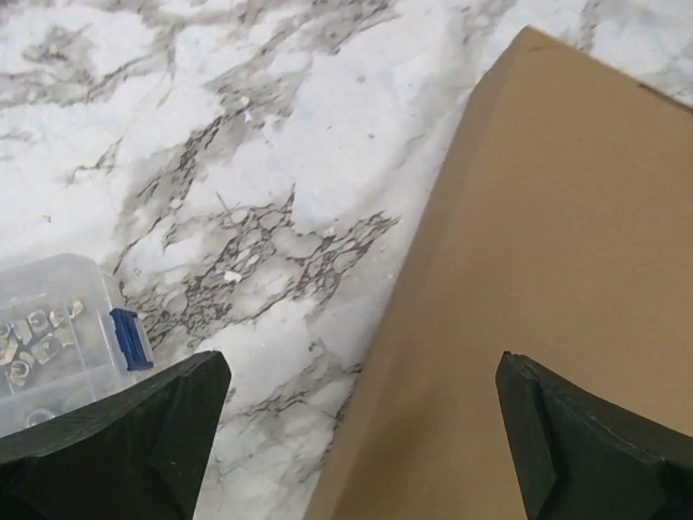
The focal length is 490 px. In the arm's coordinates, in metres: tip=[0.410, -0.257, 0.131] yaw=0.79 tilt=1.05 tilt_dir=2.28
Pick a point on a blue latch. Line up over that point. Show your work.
Blue latch: at (131, 335)
Spot straight below the gripper: (339, 375)
Gap right in the image: about -0.090 m
Gap up in the image: about 0.016 m
Image right, in the arm's axes = (cos(yaw), sin(yaw)) = (cos(0.79), sin(0.79)) = (0.704, 0.710)
Image up, in the arm's axes = (-sin(yaw), cos(yaw)) = (-0.710, 0.704)
Move = gap right * image right + gap up * image up = -0.090 * (0.704, 0.710) + 0.016 * (-0.710, 0.704) = (-0.075, -0.053) m
Goal = tip + move = (0.410, -0.257) + (-0.075, -0.053) = (0.335, -0.310) m
Distance to move = sqrt((-0.075)^2 + (-0.053)^2) = 0.092 m
Already lined up (within 0.02 m)? 0.092 >= 0.02, so no
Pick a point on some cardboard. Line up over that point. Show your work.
Cardboard: at (595, 239)
Spot straight below the gripper: (339, 375)
Gap right in the image: about 0.106 m
Gap up in the image: about 0.057 m
Image right, in the arm's axes = (cos(yaw), sin(yaw)) = (cos(0.79), sin(0.79)) = (0.704, 0.710)
Image up, in the arm's axes = (-sin(yaw), cos(yaw)) = (-0.710, 0.704)
Move = gap right * image right + gap up * image up = 0.106 * (0.704, 0.710) + 0.057 * (-0.710, 0.704) = (0.034, 0.115) m
Goal = tip + move = (0.410, -0.257) + (0.034, 0.115) = (0.444, -0.142) m
Distance to move = sqrt(0.034^2 + 0.115^2) = 0.120 m
Already lined up (within 0.02 m)? 0.120 >= 0.02, so no
